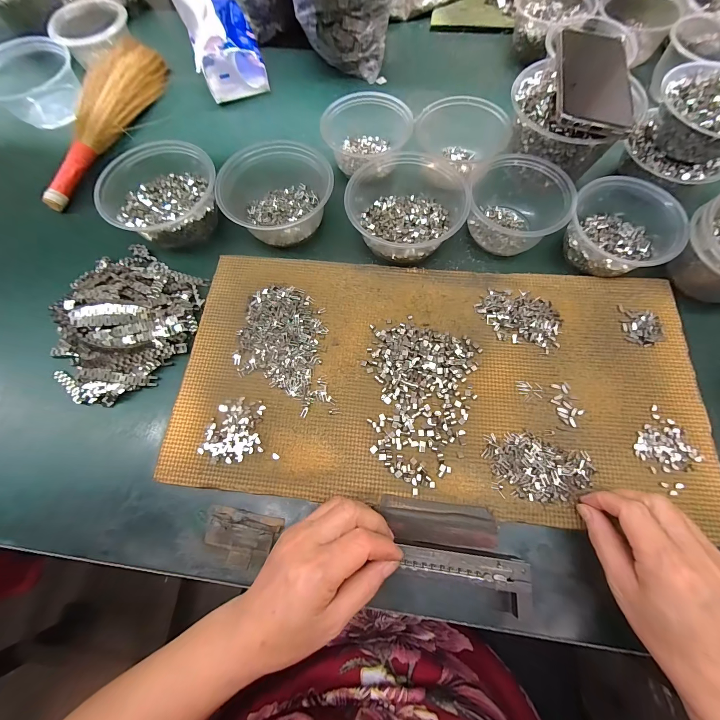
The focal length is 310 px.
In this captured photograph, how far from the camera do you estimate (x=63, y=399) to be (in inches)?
13.11

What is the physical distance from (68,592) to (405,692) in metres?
1.118

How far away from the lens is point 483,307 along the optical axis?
0.350 meters

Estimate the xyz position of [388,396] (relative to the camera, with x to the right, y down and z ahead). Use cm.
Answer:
(2.9, 3.7, 31.8)

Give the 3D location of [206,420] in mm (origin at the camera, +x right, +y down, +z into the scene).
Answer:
(-155, 61, 315)

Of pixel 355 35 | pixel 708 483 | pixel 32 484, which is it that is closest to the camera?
pixel 708 483

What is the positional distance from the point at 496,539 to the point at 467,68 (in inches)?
26.31

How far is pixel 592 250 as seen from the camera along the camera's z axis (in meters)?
0.340

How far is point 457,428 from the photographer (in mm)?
307

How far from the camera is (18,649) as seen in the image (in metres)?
0.722

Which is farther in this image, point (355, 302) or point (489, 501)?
point (355, 302)

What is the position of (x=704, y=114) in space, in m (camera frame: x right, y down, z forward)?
(0.348, -0.247, 0.314)

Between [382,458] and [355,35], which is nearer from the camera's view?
[382,458]

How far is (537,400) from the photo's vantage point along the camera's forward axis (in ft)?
1.032

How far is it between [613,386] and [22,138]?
0.876 m

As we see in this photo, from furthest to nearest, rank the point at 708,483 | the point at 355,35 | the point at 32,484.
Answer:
1. the point at 355,35
2. the point at 32,484
3. the point at 708,483

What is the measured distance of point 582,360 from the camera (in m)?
0.328

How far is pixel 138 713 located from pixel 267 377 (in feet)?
0.842

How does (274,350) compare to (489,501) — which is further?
(274,350)

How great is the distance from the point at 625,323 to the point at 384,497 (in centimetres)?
31.7

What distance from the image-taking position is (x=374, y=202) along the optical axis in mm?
395

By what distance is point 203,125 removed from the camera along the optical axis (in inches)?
19.06

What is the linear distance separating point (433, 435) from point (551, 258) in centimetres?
26.7
